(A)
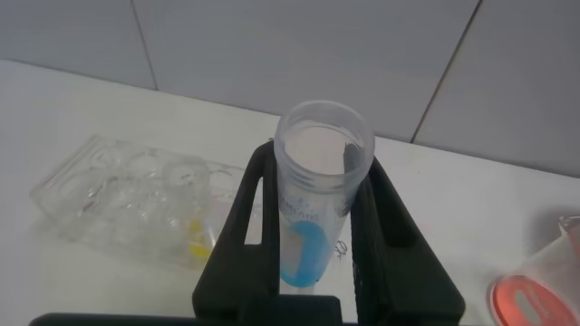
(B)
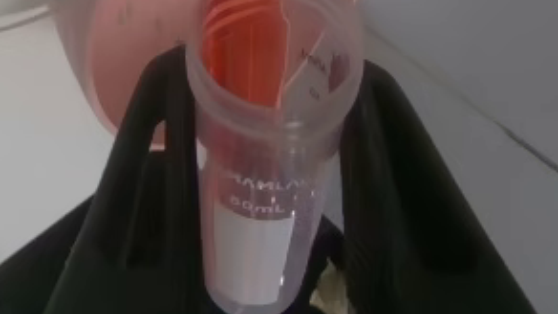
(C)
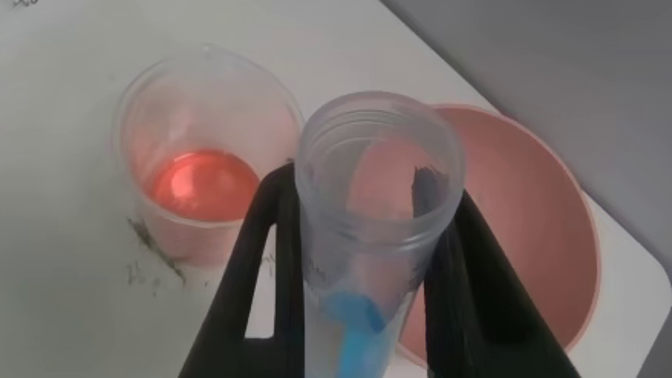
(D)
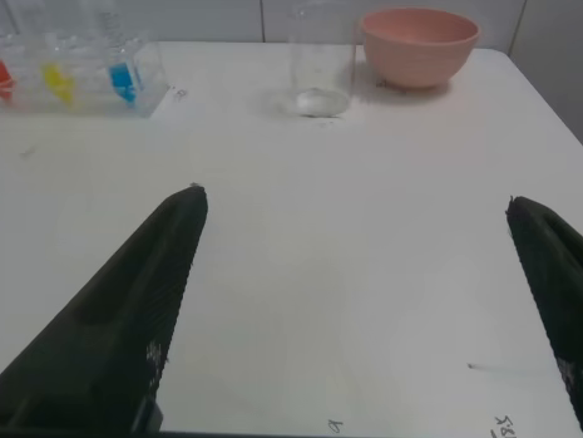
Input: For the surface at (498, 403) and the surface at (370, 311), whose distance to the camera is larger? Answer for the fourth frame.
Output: surface at (370, 311)
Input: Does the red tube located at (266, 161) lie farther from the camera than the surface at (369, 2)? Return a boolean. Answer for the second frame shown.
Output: false
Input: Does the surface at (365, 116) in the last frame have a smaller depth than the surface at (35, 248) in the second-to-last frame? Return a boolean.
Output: false
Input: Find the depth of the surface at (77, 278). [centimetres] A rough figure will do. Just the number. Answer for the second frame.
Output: 8
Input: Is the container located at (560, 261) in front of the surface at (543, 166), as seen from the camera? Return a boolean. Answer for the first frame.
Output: true
